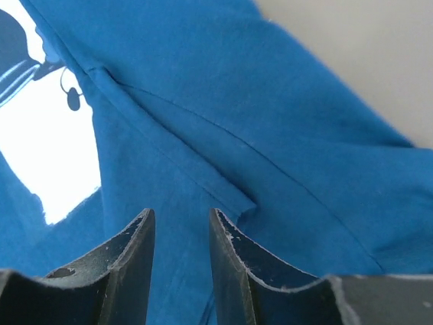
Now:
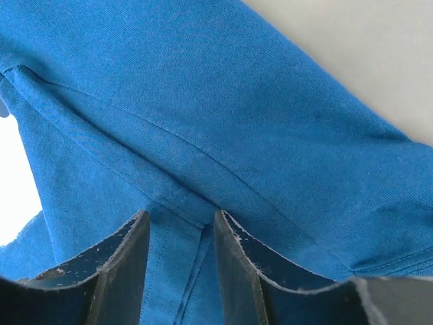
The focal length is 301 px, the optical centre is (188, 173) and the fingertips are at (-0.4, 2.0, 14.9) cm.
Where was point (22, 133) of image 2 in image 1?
[95, 119]
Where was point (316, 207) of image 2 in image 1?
[344, 191]
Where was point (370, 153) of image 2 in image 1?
[386, 153]
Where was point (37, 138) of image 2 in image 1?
[107, 123]
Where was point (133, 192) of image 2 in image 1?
[182, 176]
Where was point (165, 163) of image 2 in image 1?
[213, 153]
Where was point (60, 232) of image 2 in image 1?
[114, 207]
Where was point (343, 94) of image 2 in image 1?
[363, 107]
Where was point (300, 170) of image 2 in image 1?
[329, 162]
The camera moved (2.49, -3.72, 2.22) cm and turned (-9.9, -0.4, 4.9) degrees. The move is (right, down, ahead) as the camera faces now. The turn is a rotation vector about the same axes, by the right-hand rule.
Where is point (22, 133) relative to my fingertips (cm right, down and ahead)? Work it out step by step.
Same point in image 1: (95, 119)
Lens distortion: small
Corrected for the turn = (95, 119) rotated by (9.9, 0.4, -4.9) degrees = (86, 72)
Shift in x = 86 - 22 = 64 px
Pixels from centre = 86 - 188 = -102 px
Depth = (focal length * move right - pixels from centre * move ahead) / shift = (301 * 2.49 - (-102) * 2.22) / 64 = (749.49 - (-226.44)) / 64 = 975.93 / 64 = 15.2 cm
Right of the camera = (x - centre x) * depth / focal length = (22 - 188) * 15.2 / 301 = -8.4 cm
Down from the camera = (y - centre y) * depth / focal length = (133 - 173) * 15.2 / 301 = -2.0 cm
Offset = (right, down, depth) - fingertips = (-8.4, -2.0, 15.2) - (-0.4, 2.0, 14.9) = (-8.0, -4.0, 0.3) cm
Between the fingers? no
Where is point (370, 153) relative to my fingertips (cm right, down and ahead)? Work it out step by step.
Same point in image 1: (386, 153)
Lens distortion: small
Corrected for the turn = (386, 153) rotated by (9.9, 0.4, -4.9) degrees = (391, 82)
Shift in y = 82 - 153 = -71 px
Pixels from centre = 82 - 173 = -91 px
Depth = (focal length * move down - pixels from centre * move ahead) / shift = (301 * (-3.72) - (-91) * 2.22) / (-71) = (-1119.72 - (-202.02)) / (-71) = -917.7 / (-71) = 12.9 cm
Right of the camera = (x - centre x) * depth / focal length = (370 - 188) * 12.9 / 301 = 7.8 cm
Down from the camera = (y - centre y) * depth / focal length = (153 - 173) * 12.9 / 301 = -0.9 cm
Offset = (right, down, depth) - fingertips = (7.8, -0.9, 12.9) - (-0.4, 2.0, 14.9) = (8.2, -2.9, -2.0) cm
Between the fingers? no
